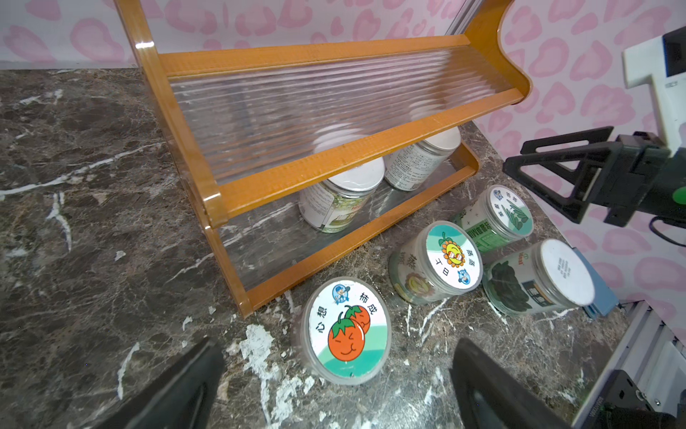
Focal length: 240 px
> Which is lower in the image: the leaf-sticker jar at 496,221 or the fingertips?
the fingertips
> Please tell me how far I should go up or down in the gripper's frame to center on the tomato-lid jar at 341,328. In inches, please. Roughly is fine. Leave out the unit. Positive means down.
+4
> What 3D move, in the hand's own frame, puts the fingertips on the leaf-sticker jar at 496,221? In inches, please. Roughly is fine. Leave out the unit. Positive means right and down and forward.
[+9, +3, +9]
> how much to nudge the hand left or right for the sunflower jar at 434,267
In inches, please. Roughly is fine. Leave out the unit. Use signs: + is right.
+4
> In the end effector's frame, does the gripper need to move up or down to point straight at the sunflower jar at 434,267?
down
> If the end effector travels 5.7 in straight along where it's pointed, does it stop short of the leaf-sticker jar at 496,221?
yes
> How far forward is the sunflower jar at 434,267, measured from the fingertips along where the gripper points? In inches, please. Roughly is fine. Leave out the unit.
6
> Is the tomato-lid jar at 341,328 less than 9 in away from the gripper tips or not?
yes
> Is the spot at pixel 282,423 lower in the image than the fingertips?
yes
